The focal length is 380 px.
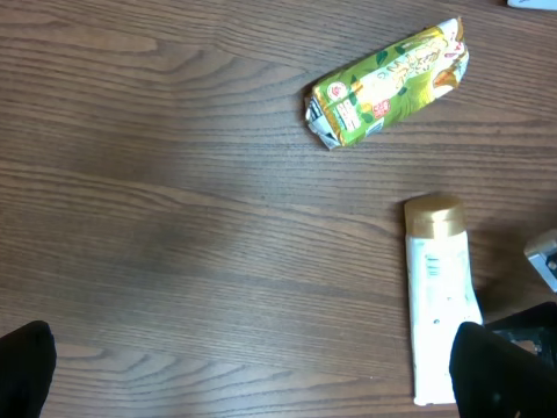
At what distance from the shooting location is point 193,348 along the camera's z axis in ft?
1.175

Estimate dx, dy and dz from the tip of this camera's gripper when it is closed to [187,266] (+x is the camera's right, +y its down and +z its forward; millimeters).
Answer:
(-76, 19, 250)

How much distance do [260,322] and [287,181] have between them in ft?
0.453

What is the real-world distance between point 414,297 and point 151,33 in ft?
1.093

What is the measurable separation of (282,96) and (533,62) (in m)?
0.239

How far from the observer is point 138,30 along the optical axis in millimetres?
308

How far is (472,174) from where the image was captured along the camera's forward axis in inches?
14.87

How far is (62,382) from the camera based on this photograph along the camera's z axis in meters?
0.343

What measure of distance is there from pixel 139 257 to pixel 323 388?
22.7 centimetres

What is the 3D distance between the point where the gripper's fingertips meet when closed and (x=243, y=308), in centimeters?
27.3

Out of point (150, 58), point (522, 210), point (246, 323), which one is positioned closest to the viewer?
point (150, 58)

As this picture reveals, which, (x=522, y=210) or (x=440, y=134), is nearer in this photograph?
(x=440, y=134)

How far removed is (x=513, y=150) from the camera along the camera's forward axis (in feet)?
1.249

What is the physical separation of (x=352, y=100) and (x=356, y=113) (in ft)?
0.036

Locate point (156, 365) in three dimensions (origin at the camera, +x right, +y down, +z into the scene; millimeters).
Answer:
(-119, 151, 355)

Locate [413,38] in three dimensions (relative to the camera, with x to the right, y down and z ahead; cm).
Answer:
(11.1, -14.1, 32.2)

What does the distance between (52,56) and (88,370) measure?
0.288m

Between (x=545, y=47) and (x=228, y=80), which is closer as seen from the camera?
(x=228, y=80)

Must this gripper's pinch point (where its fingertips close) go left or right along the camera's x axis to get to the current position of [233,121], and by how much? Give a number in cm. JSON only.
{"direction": "left", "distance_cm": 3.1}

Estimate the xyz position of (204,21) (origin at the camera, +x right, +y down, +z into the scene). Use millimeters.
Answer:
(-63, -160, 316)

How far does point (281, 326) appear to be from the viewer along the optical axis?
1.212 ft

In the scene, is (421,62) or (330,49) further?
(330,49)

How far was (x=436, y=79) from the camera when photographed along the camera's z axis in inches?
12.66

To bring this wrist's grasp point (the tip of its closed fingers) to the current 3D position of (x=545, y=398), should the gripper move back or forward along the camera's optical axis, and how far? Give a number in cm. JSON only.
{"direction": "back", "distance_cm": 2.9}

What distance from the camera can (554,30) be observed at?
14.54 inches

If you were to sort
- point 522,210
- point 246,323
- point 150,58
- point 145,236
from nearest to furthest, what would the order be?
point 150,58, point 145,236, point 246,323, point 522,210

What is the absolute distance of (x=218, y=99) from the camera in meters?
0.328
